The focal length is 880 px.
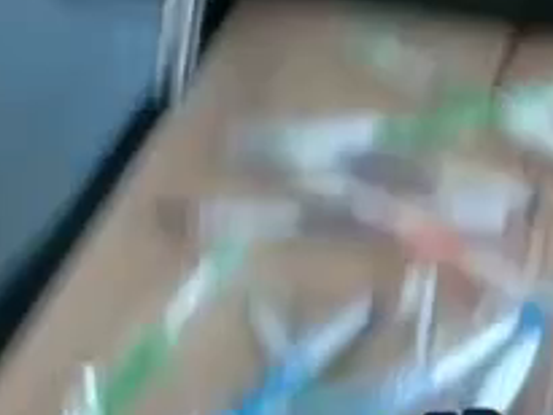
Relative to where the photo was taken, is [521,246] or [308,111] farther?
[308,111]

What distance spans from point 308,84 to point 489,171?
0.131m

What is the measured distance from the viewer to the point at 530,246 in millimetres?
429

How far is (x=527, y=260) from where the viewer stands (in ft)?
1.388

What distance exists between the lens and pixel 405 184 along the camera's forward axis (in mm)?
460

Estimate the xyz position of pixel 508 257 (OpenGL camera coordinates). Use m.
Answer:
(0.115, -0.024, -0.423)

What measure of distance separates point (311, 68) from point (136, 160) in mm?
124

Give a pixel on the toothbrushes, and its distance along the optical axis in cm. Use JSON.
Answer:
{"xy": [292, 389], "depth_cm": 37.1}

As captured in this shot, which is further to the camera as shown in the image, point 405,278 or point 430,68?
point 430,68

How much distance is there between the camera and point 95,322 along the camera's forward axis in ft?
1.402

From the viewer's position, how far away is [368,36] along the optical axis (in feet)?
1.869

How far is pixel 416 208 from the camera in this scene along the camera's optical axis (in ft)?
1.463

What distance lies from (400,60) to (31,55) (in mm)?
239

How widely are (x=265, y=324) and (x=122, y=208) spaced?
0.118 meters

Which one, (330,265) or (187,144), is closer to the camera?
(330,265)

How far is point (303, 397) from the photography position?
366 millimetres

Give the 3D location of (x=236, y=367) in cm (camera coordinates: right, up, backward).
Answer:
(-1.7, -7.2, -39.0)

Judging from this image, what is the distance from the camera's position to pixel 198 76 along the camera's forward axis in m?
0.561
